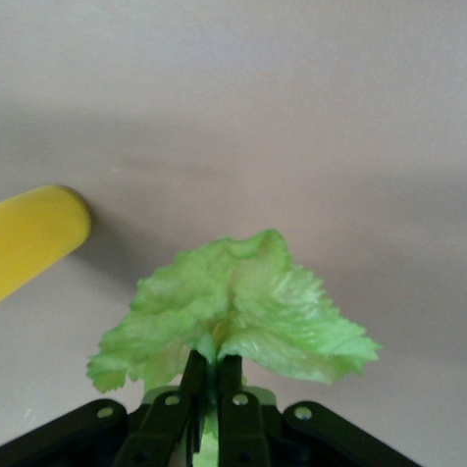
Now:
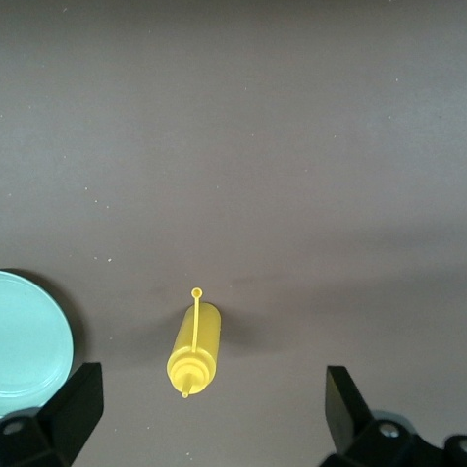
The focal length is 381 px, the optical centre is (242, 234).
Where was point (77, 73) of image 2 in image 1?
out of view
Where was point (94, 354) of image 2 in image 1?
out of view
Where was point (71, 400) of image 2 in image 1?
on the gripper
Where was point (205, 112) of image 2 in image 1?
out of view
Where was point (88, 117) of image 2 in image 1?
out of view
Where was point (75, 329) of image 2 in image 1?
out of view
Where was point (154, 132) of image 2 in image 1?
out of view
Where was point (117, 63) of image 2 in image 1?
out of view
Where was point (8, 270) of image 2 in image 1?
out of view
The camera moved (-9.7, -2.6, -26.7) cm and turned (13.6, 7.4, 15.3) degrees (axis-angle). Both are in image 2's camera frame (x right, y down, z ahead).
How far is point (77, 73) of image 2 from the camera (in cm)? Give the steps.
In image 1: out of view, so can't triangulate
Depth by eye ≈ 45.9 cm
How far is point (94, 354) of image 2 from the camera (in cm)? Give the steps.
In image 1: out of view, so can't triangulate
Depth by eye ≈ 50.9 cm
